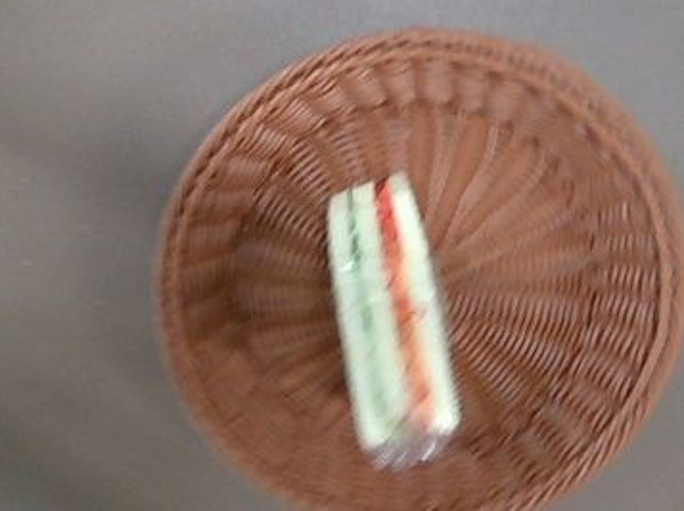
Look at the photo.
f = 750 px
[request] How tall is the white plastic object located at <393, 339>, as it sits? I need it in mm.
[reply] 132
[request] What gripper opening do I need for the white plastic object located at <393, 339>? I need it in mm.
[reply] 53
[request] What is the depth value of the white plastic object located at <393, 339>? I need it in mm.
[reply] 373
